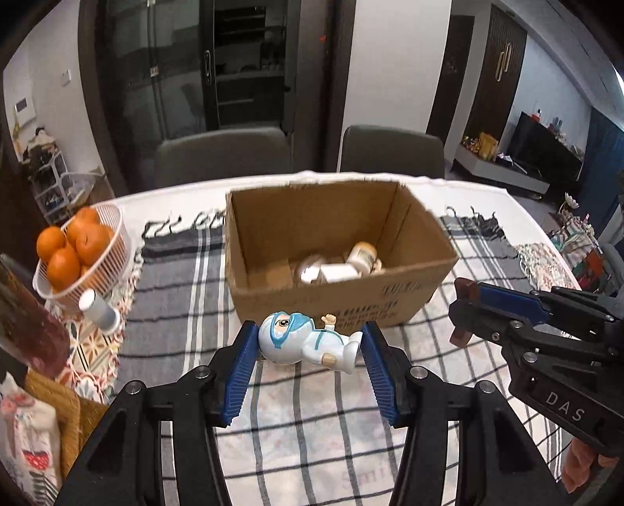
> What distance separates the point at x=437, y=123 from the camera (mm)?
2529
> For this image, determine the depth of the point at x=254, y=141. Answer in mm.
557
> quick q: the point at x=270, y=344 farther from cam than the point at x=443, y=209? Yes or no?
No
